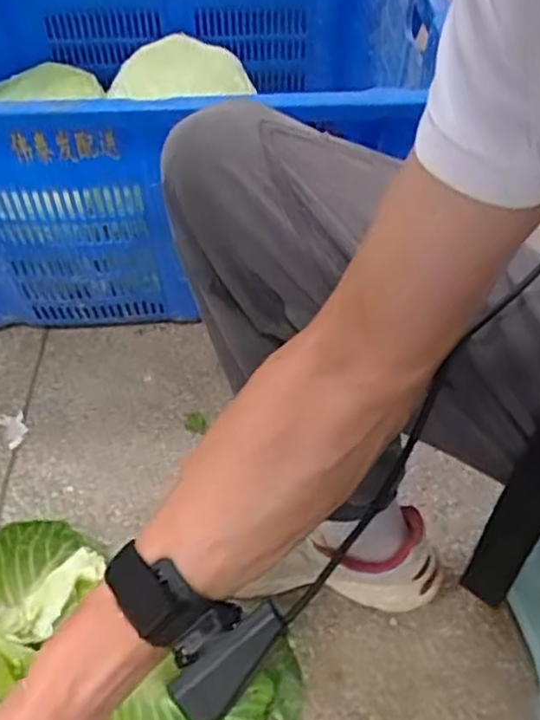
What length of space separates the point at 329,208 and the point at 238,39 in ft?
2.345

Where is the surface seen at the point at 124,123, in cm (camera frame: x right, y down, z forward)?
(-14.4, -23.3, 66.9)

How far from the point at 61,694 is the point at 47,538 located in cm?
38.7

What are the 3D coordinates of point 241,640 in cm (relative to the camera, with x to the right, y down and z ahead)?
(-1.5, 15.0, 36.9)

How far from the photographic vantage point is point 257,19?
101.8 centimetres

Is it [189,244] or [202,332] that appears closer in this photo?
[189,244]

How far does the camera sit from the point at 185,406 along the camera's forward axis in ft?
2.843

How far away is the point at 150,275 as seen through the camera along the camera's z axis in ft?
2.794

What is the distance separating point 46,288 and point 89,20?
0.423 metres

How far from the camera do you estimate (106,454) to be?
2.694 feet

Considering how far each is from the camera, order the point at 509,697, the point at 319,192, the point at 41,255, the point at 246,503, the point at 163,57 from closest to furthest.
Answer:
the point at 246,503 < the point at 319,192 < the point at 509,697 < the point at 41,255 < the point at 163,57

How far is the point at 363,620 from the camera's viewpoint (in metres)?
0.704

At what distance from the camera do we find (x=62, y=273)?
2.781 feet

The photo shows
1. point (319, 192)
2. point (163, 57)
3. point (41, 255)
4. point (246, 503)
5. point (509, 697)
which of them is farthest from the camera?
point (163, 57)

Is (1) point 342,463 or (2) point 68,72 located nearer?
(1) point 342,463

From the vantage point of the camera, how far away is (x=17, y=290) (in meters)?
0.872

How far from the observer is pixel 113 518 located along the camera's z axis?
0.773 meters

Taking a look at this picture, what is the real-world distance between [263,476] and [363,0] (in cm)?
87.6

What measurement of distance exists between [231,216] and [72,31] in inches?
30.10

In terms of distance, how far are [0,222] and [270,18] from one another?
530 mm

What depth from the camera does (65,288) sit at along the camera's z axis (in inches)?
34.37

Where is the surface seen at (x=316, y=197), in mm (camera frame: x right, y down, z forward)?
(30, -105, 435)

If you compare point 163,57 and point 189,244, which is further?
point 163,57
